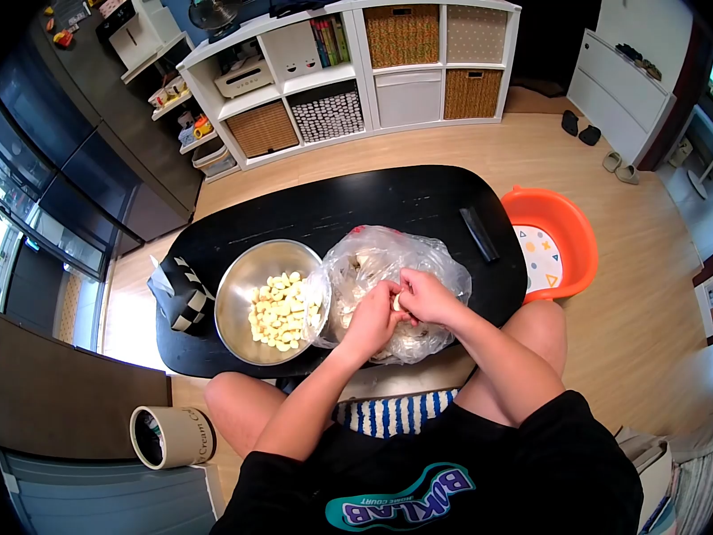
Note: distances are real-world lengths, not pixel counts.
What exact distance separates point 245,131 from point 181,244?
833 mm

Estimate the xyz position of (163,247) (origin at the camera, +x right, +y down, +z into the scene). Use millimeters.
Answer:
(-1070, -121, 1242)

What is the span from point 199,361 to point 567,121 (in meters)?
2.269

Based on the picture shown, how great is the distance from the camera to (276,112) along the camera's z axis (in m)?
1.163

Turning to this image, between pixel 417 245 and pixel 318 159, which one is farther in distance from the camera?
pixel 318 159

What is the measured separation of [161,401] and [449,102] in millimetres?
1984

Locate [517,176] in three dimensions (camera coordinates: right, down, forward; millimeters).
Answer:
(764, -442, 1098)

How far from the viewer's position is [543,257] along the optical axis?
73.1 cm

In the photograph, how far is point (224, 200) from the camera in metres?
1.339

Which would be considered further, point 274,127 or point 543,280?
point 274,127

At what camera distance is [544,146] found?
1183 millimetres

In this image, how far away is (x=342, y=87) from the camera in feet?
3.528

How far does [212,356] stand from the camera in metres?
0.559

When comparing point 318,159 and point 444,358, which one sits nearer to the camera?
point 444,358

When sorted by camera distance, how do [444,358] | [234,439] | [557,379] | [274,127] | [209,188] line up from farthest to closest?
[209,188]
[274,127]
[444,358]
[234,439]
[557,379]

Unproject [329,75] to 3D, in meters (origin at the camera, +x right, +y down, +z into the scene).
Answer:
(-0.139, -0.936, 1.089)

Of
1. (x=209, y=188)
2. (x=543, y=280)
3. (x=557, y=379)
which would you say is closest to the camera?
(x=557, y=379)

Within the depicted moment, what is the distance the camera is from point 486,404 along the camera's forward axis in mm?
384

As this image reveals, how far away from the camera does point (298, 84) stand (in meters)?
1.081

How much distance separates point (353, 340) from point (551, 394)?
1.015 ft

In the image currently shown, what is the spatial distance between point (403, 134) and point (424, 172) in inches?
31.27

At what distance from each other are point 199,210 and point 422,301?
4.679 feet

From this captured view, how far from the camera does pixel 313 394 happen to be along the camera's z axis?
1.212 ft
